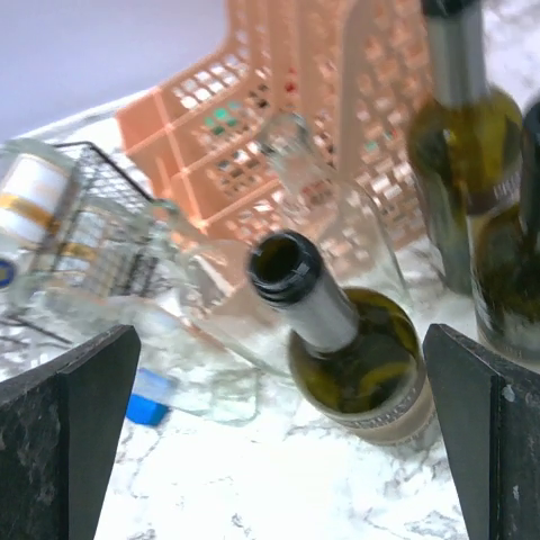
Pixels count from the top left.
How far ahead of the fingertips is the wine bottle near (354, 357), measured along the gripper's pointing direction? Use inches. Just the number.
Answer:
1.7
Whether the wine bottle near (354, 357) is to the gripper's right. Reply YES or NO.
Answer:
YES
